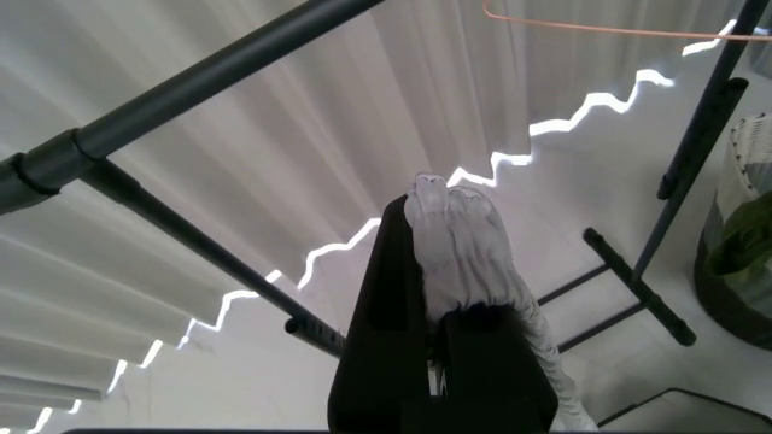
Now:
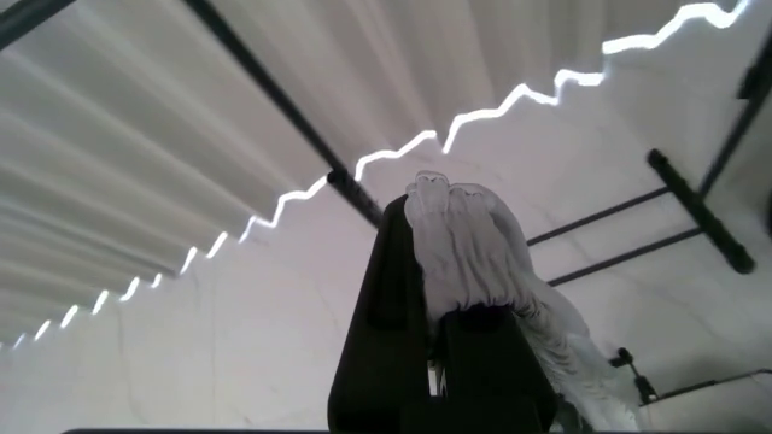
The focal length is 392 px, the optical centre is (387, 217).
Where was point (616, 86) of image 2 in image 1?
[546, 166]
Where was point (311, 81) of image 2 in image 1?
[253, 183]
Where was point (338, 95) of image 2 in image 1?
[281, 194]
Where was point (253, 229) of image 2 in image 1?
[195, 333]
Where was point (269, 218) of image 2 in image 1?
[212, 321]
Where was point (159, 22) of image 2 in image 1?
hidden
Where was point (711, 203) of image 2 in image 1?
[648, 280]
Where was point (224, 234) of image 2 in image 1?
[159, 342]
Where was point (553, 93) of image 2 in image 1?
[490, 174]
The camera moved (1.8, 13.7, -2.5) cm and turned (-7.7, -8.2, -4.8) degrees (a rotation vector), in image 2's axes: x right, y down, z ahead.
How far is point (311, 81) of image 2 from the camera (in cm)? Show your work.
Same point in image 1: (253, 183)
Lens distortion: small
Corrected for the turn = (253, 183) rotated by (7.7, 8.2, 4.8) degrees = (316, 123)
Disparity in y = 123 - 81 = 42 px
Pixels from centre = 123 - 217 = -94 px
Depth = (focal length * move down - pixels from centre * move ahead) / disparity = (392 * 13.7 - (-94) * (-2.5)) / 42 = (5370.4 - 235) / 42 = 5135.4 / 42 = 122.3 cm
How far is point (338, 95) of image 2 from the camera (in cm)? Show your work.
Same point in image 1: (281, 194)
Lens distortion: small
Corrected for the turn = (281, 194) rotated by (7.7, 8.2, 4.8) degrees = (342, 135)
Disparity in y = 135 - 95 = 40 px
Pixels from centre = 135 - 217 = -82 px
Depth = (focal length * move down - pixels from centre * move ahead) / disparity = (392 * 13.7 - (-82) * (-2.5)) / 40 = (5370.4 - 205) / 40 = 5165.4 / 40 = 129.1 cm
